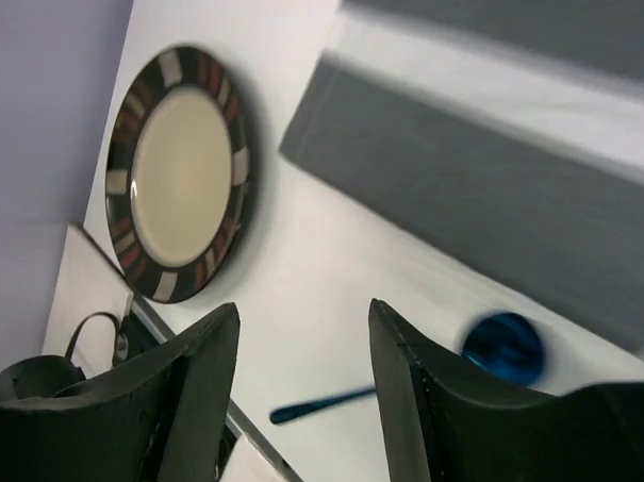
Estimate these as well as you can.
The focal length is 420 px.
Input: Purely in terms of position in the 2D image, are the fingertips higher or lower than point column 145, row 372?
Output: The fingertips are higher in the 2D image.
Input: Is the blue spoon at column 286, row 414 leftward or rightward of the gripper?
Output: Pretty sure it's left.
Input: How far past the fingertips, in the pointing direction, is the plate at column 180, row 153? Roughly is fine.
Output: 24 cm ahead.
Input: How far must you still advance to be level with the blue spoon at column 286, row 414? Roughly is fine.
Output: Approx. 3 cm.
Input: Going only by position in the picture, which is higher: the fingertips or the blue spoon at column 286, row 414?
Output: In the picture, the fingertips appear higher than the blue spoon at column 286, row 414.
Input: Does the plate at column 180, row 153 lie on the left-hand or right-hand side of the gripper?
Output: It's left for the plate at column 180, row 153.
